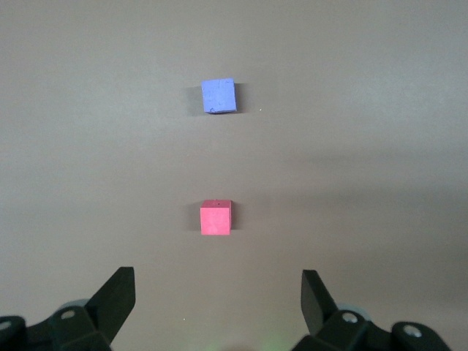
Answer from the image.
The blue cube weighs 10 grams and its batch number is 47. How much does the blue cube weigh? The blue cube weighs 10 grams.
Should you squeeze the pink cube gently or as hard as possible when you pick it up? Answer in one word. Gently
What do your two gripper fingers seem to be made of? They seem to be made of black plastic.
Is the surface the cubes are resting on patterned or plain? Plain, with a faint sheen
The gripper tips — how far from the purple-blue cube at pixel (219, 95)? 434 mm.
